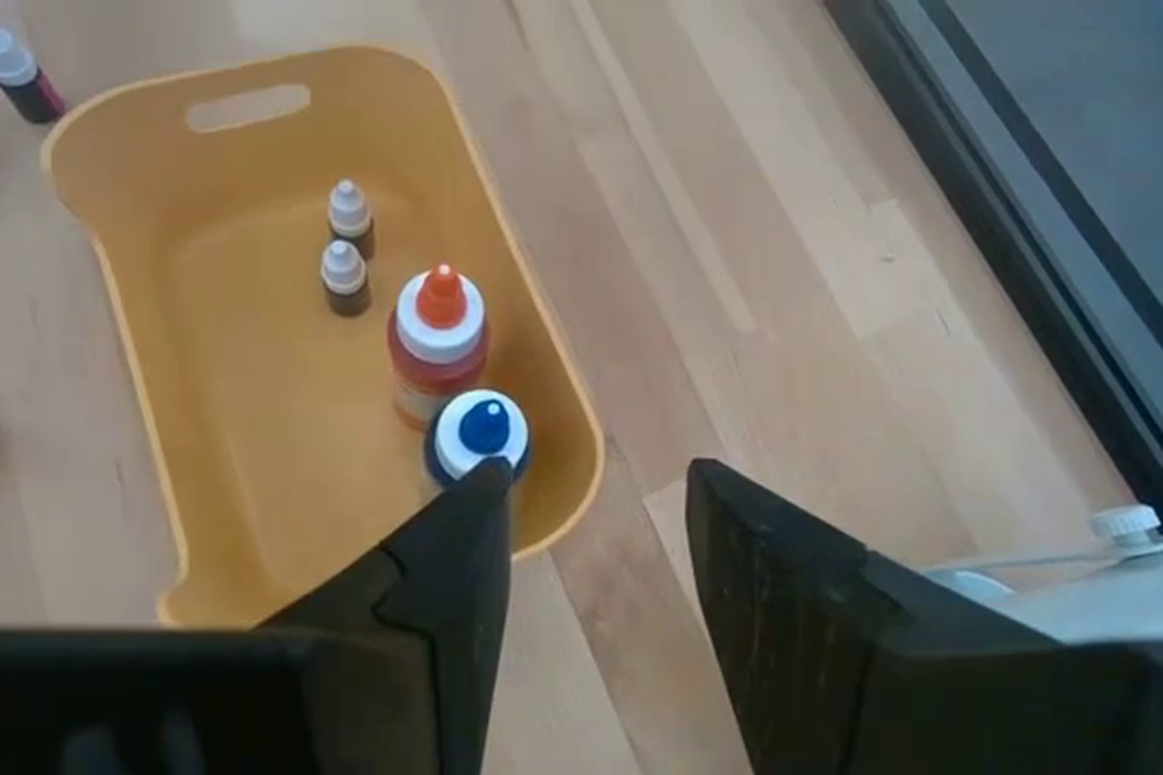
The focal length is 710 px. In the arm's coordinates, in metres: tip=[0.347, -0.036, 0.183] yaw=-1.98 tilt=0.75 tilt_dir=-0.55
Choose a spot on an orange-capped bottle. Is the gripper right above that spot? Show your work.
Orange-capped bottle: pixel (436, 334)
Going straight down, the gripper lands at: (500, 607)
Offset right in the image ≈ -0.030 m
Offset up in the image ≈ 0.073 m
Image right, in the arm's axes = (cos(yaw), sin(yaw)) = (cos(-1.98), sin(-1.98)) = (-0.398, -0.917)
Image up, in the arm's axes = (-sin(yaw), cos(yaw)) = (0.917, -0.398)
Move = offset right × image right + offset up × image up = -0.030 × (-0.398, -0.917) + 0.073 × (0.917, -0.398) = (0.079, -0.002) m
Goal = tip + move = (0.347, -0.036) + (0.079, -0.002) = (0.426, -0.038) m
Length of the move = √(0.079² + (-0.002)²) = 0.079 m
Lined up (within 0.02 m)? 0.079 ≥ 0.02, so no
